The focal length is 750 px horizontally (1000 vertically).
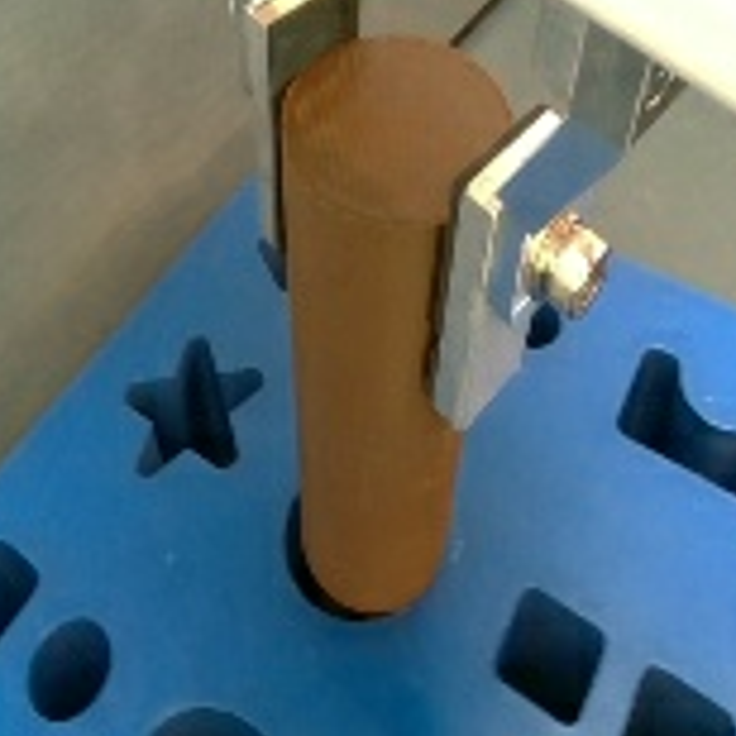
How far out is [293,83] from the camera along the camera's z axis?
142 millimetres

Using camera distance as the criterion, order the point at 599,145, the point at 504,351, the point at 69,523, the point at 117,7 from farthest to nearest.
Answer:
the point at 117,7 → the point at 69,523 → the point at 504,351 → the point at 599,145

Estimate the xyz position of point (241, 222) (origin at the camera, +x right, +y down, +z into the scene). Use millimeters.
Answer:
(-49, -41, 288)

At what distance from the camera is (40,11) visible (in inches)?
11.75

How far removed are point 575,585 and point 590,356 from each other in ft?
0.215

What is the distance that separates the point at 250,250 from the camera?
0.914 feet

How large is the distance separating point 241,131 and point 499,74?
157mm

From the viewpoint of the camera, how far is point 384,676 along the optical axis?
7.34 inches

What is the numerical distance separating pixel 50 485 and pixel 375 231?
5.75 inches

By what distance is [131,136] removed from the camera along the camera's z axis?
317mm

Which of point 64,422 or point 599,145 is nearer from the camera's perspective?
point 599,145

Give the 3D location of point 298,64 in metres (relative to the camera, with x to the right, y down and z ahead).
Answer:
(-0.013, -0.043, 0.143)

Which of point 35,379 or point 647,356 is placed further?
point 35,379

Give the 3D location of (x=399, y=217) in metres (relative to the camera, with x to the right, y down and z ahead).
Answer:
(0.005, -0.018, 0.125)

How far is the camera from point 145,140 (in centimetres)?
32.0

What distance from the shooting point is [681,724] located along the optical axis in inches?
7.45

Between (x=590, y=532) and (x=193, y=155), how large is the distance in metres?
0.215

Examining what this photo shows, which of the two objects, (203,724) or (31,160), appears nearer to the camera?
(203,724)

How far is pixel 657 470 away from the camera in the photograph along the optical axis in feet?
0.711

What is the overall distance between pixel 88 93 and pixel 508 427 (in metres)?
0.201

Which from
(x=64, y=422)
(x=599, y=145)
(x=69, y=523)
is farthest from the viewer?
(x=64, y=422)

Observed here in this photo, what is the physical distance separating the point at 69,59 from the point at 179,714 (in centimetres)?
21.2

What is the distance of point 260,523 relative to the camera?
213mm
